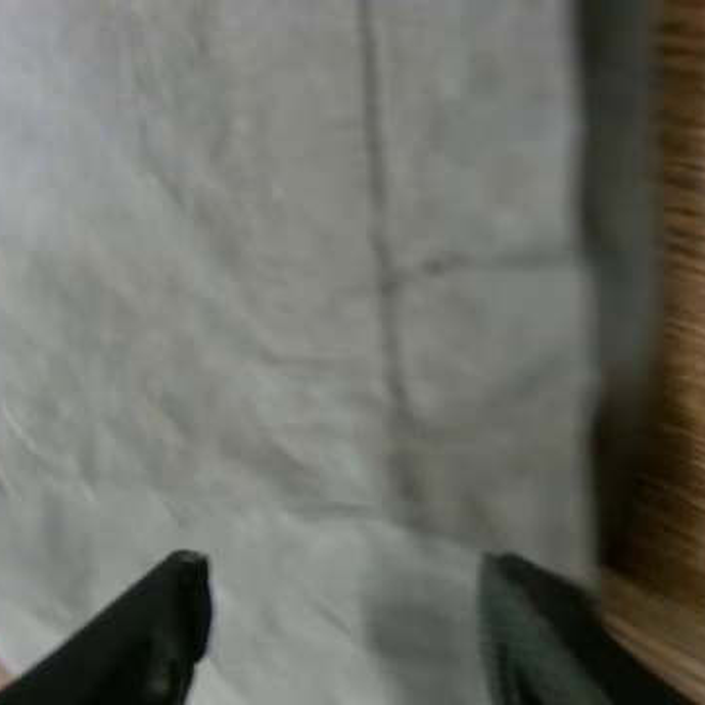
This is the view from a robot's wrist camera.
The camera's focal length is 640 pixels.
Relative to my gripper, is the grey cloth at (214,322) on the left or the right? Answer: left
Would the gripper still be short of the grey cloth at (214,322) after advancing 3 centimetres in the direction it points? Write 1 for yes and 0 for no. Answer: 1
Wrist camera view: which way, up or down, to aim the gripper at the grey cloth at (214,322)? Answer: up
